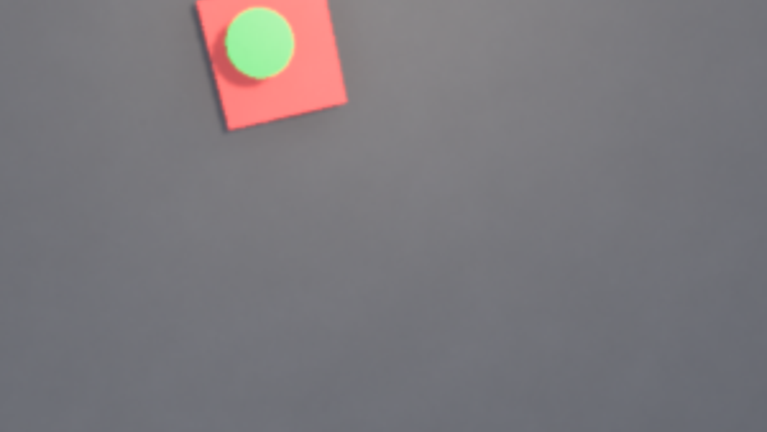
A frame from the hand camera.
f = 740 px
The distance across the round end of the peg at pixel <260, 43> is 3.3 centimeters.
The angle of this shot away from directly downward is 18 deg.
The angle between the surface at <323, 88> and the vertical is 90 deg.
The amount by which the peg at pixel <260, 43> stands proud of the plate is 2.8 centimeters.
